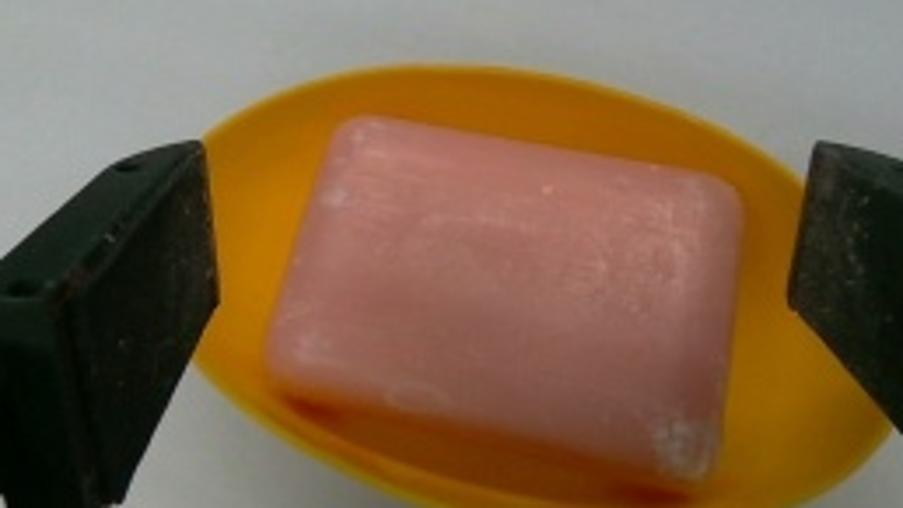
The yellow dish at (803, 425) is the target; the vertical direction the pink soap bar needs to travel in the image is down.
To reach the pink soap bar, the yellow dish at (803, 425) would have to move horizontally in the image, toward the left.
